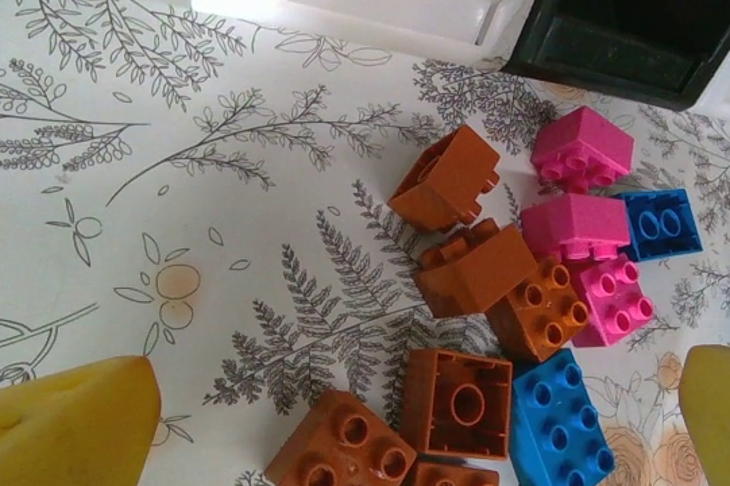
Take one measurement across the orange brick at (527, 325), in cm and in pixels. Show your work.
Real size ≈ 3.7 cm
Edge pixels: (502, 349), (571, 286)
Apparent size = √((571 − 502)² + (349 − 286)²) = 93 px
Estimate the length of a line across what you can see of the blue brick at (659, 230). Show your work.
Real size ≈ 3.1 cm
Edge pixels: (654, 192), (664, 256)
Apparent size = √((664 − 654)² + (256 − 192)²) = 65 px
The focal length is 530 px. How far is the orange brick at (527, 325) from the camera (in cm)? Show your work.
Distance from the camera = focal length × real size / apparent size = 530 × 3.7 / 93 = 21.1 cm
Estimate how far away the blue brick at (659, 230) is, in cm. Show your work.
Distance from the camera = focal length × real size / apparent size = 530 × 3.1 / 65 = 25.3 cm
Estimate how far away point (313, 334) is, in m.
0.178
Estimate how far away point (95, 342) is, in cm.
14.9
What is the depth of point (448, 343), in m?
0.201
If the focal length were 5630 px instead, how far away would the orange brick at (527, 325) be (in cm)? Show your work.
Distance from the camera = focal length × real size / apparent size = 5630 × 3.7 / 93 = 224.0 cm
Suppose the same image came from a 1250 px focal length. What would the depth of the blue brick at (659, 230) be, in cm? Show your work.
Distance from the camera = focal length × real size / apparent size = 1250 × 3.1 / 65 = 59.6 cm
